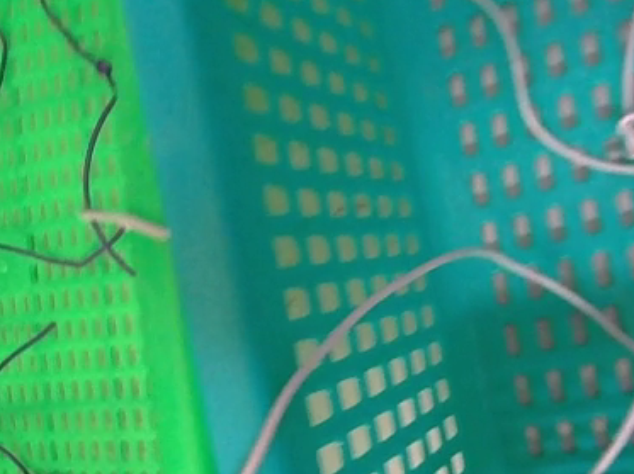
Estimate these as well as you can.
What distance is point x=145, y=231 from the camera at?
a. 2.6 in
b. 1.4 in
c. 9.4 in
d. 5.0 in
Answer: d.
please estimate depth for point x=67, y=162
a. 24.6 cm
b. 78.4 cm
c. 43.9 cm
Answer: a.
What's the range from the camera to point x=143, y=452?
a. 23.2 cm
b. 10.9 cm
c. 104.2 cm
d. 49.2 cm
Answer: a.
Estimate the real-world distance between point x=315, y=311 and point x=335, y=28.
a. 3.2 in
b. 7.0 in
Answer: a.
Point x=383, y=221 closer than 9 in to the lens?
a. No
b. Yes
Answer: b.
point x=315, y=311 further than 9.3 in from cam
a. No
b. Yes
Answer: a.
